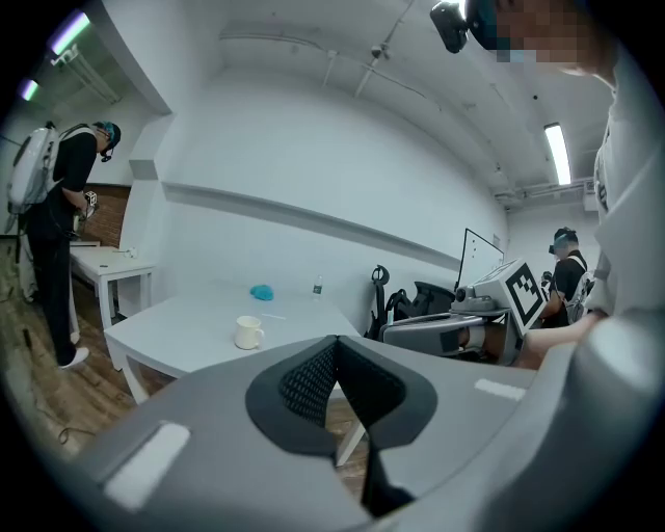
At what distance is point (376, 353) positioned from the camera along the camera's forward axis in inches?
3.30

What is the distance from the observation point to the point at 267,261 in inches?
53.38

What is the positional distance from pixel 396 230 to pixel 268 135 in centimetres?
153.9

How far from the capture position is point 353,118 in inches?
52.22

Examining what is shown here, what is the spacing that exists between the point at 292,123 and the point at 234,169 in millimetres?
713

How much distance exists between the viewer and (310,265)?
1.46 meters

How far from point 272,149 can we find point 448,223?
217.2cm

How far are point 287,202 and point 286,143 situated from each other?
574mm

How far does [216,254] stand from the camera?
48.35 inches

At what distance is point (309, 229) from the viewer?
4.718 feet

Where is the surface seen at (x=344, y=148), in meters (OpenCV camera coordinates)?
(0.095, -1.126, 1.328)

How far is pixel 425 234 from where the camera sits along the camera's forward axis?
5.392ft

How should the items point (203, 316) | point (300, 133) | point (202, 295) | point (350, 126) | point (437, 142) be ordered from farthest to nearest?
1. point (437, 142)
2. point (350, 126)
3. point (300, 133)
4. point (202, 295)
5. point (203, 316)

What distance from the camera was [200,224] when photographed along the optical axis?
46.06 inches

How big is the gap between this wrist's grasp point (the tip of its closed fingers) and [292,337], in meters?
0.60

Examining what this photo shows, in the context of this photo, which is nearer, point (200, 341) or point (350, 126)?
point (200, 341)

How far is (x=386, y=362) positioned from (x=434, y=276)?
7.383ft

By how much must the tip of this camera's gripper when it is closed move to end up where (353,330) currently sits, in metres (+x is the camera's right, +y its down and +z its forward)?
(0.095, 0.315, 0.698)

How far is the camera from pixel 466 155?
1.69 metres

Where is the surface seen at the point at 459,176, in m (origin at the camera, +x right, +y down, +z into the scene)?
(1.872, -1.309, 1.800)

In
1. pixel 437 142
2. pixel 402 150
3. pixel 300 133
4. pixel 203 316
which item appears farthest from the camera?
pixel 437 142

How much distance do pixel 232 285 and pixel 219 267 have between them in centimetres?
31.6

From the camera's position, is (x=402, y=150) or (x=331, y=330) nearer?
(x=331, y=330)

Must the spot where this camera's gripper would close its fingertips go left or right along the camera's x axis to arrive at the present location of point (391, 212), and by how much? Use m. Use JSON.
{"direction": "right", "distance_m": 0.565}

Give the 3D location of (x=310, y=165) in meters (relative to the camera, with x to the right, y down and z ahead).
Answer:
(-0.220, -0.875, 1.263)

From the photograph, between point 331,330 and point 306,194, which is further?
point 306,194

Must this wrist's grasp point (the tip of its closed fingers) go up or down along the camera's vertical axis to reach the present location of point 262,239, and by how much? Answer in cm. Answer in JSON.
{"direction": "up", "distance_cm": 26.8}
